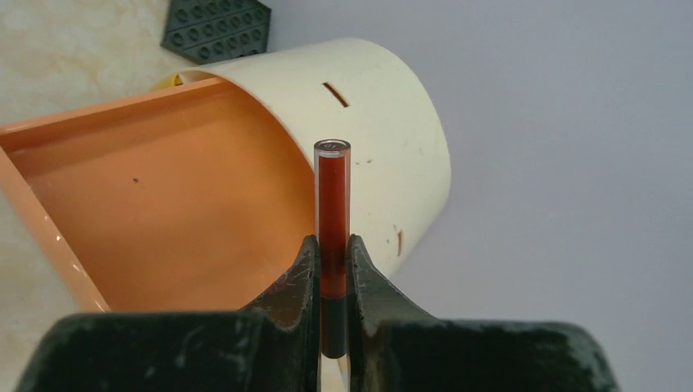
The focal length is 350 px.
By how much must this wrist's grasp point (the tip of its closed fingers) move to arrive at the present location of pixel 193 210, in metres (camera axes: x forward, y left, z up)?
(0.070, 0.091, 0.013)

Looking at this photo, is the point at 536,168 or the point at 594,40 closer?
the point at 594,40

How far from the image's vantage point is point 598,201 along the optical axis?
0.295 metres

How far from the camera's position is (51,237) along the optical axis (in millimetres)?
125

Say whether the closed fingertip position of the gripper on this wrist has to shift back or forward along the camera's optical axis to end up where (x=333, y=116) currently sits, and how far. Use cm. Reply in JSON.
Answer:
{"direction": "forward", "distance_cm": 7.1}

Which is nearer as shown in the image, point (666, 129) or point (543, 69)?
point (666, 129)

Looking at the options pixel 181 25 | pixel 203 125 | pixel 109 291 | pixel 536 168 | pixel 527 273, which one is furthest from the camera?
pixel 181 25

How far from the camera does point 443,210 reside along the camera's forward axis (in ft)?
1.277

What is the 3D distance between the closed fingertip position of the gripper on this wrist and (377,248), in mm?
84

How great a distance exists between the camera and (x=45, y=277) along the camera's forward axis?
0.972ft

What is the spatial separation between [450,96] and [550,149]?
10.7 cm

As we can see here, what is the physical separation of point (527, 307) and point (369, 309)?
333mm

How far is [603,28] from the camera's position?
272 mm

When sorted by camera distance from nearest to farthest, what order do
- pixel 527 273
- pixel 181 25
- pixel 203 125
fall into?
pixel 203 125 < pixel 527 273 < pixel 181 25

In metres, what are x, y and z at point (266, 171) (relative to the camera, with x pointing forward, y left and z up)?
(0.256, 0.058, 0.020)

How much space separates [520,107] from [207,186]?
27.5cm

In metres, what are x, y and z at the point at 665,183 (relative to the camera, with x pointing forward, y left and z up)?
(0.267, -0.244, 0.011)

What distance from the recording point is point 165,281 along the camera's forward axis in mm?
203

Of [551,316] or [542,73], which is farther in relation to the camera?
[551,316]

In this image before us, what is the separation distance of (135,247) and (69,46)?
0.262 meters

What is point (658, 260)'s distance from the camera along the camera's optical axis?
0.278m

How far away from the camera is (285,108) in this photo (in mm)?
203

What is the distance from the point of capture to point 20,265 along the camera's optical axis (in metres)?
0.286

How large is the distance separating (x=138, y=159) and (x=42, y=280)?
0.189m

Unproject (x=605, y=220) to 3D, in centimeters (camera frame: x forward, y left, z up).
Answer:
(29.4, -21.8, -1.8)

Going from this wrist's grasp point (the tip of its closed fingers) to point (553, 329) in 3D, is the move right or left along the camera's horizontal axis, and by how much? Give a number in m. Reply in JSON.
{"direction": "right", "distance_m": 0.024}

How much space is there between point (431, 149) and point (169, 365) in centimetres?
27.8
